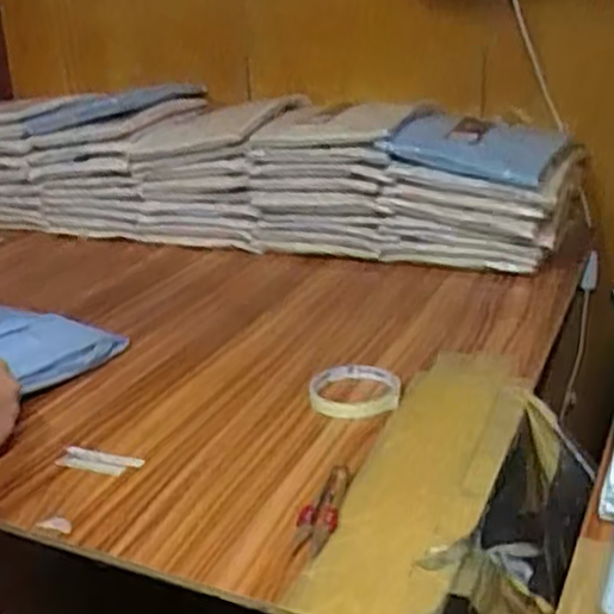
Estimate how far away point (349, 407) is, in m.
0.747
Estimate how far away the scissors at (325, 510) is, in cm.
60.3
